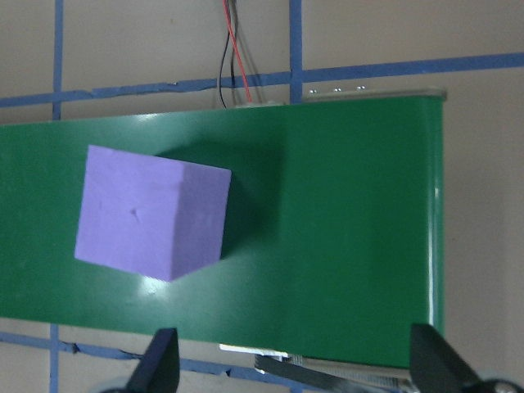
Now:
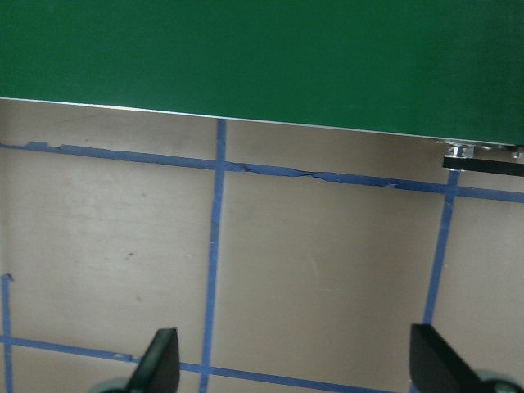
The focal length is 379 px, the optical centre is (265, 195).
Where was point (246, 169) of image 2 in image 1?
[77, 350]
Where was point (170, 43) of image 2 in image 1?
out of view
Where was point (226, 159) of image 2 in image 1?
[59, 338]
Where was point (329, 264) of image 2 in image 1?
out of view
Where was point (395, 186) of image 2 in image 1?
[229, 373]
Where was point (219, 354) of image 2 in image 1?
out of view
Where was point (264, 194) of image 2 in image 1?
[96, 378]
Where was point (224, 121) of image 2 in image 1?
hidden
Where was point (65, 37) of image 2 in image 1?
out of view
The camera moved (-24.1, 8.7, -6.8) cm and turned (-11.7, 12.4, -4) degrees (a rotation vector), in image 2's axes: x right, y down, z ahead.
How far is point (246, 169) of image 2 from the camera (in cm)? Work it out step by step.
Match in image 1: (77, 350)
Lens distortion: small
Corrected for the turn = (77, 350) rotated by (11.7, -12.4, 4) degrees = (-32, 264)
Shift in x = -32 − 246 = -278 px
Pixels from centre = -32 − 265 = -297 px
Depth = (focal length × move right − pixels from centre × move ahead) ÷ shift = (379 × (-24.1) − (-297) × (-6.8)) ÷ (-278) = (-9133.9 − 2019.6) ÷ (-278) = -11153.5 ÷ (-278) = 40.1 cm
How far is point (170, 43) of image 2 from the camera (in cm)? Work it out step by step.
Match in image 1: out of view, so can't triangulate
Depth ≈ 31.5 cm
